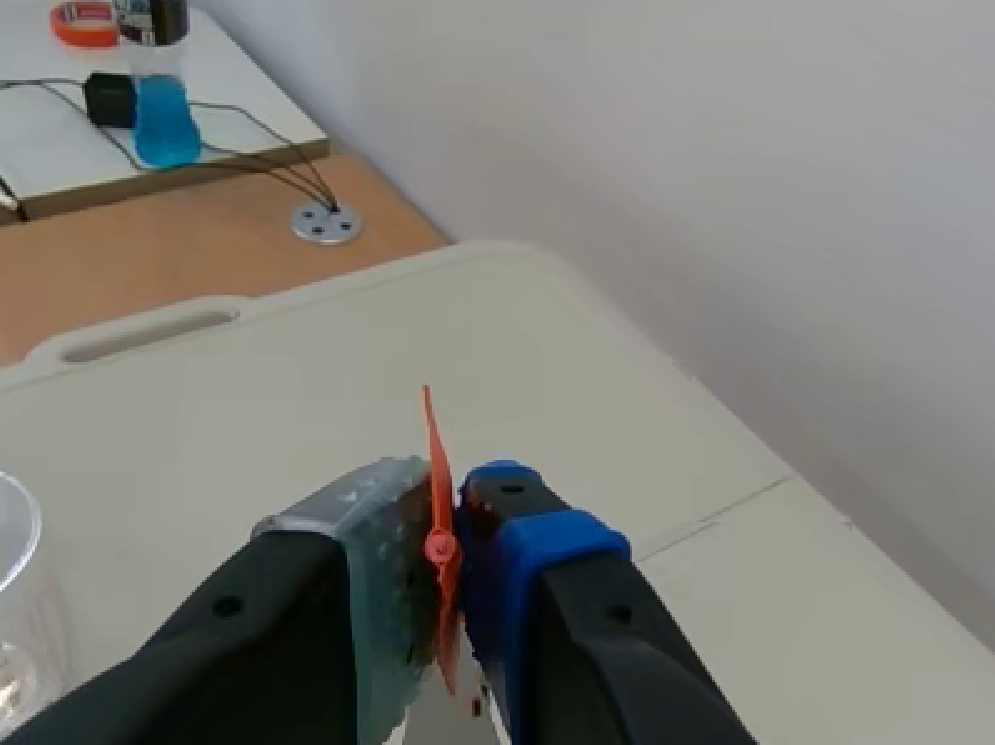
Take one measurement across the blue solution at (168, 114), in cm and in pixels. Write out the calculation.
Real size ≈ 9.0 cm
Edges: (168, 76), (168, 166)
Size in the image = 166 - 76 = 90 px
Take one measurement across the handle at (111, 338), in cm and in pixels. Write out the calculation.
Real size ≈ 12.5 cm
Edges: (28, 362), (245, 300)
Size in the image = √((245 - 28)² + (362 - 300)²) = 226 px
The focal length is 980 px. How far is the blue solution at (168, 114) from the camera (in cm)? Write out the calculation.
Depth = focal length · real size / size in the image = 980 · 9.0 / 90 = 98.0 cm
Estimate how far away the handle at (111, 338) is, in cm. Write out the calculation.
Depth = focal length · real size / size in the image = 980 · 12.5 / 226 = 54.2 cm
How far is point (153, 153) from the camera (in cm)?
102.7
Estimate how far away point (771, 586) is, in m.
0.504
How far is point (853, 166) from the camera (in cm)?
62.3
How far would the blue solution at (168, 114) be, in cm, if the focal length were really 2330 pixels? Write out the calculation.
Depth = focal length · real size / size in the image = 2330 · 9.0 / 90 = 233.0 cm
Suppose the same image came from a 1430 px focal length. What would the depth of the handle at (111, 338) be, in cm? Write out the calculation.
Depth = focal length · real size / size in the image = 1430 · 12.5 / 226 = 79.1 cm
